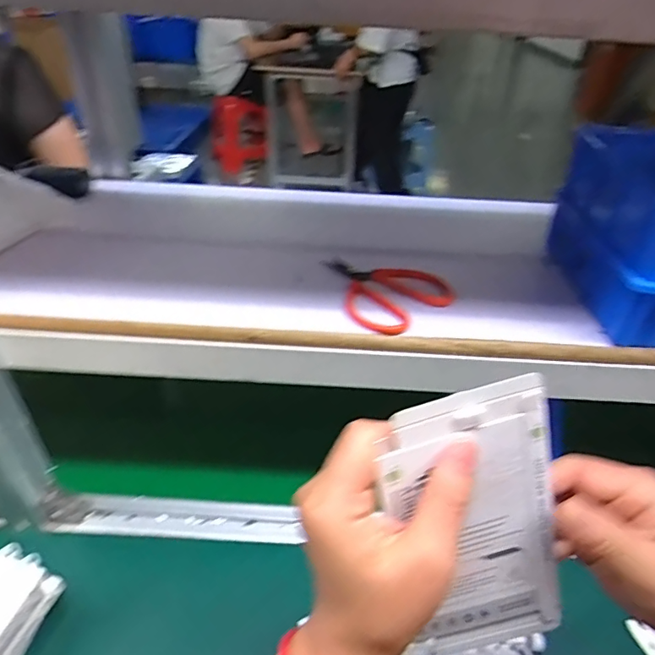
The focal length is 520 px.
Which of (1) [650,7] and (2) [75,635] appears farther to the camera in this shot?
(2) [75,635]

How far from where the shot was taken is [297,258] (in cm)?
51.4

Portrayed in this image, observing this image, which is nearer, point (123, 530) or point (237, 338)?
point (237, 338)

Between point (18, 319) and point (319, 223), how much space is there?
0.365m

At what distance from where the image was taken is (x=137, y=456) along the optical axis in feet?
2.487

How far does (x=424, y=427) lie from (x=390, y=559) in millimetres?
60

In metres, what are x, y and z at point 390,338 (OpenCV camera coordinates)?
(0.050, 0.009, 0.414)

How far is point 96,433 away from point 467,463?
0.647 meters

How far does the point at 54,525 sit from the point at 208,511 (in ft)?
0.479

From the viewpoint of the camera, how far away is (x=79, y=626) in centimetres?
45.4

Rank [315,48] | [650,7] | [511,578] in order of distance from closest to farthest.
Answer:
[511,578] → [650,7] → [315,48]

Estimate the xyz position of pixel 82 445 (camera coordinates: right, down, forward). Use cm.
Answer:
(-35.0, 16.9, 75.0)

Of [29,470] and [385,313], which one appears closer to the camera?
[385,313]

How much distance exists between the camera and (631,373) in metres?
0.417

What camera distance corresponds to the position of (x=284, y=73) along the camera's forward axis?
256.2 centimetres

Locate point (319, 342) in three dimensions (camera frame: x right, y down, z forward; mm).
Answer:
(-7, 12, 422)

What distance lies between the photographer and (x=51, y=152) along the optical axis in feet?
3.234

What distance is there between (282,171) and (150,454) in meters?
2.251

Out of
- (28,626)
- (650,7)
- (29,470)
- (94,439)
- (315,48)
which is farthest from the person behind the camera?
(315,48)

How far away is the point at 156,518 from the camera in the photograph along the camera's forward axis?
534 mm

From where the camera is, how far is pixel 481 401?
245 mm

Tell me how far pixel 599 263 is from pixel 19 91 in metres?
1.067

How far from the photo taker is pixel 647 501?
0.879ft
